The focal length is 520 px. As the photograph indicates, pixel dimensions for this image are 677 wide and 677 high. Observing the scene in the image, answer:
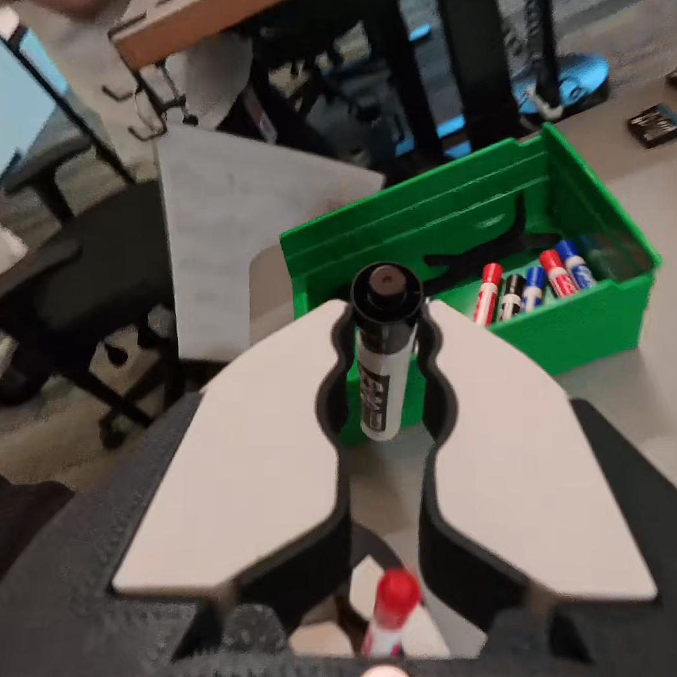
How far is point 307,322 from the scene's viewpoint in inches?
4.69

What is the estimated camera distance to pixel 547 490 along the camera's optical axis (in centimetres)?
7.5

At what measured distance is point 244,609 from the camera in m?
0.06

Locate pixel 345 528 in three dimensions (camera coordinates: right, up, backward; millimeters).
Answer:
(1, -28, -76)

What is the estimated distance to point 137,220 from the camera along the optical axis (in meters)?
1.27

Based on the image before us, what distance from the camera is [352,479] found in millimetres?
447

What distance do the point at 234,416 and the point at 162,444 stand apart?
0.01 m

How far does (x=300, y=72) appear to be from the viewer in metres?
2.35

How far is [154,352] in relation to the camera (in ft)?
5.83

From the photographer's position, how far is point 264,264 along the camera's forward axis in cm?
69.8

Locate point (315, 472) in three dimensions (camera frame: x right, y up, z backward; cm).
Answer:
(-0.3, -2.1, -8.1)

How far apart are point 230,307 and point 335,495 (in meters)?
0.82

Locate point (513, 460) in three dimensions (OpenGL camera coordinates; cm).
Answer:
(2.8, -2.0, -8.1)

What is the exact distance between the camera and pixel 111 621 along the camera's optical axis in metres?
0.06
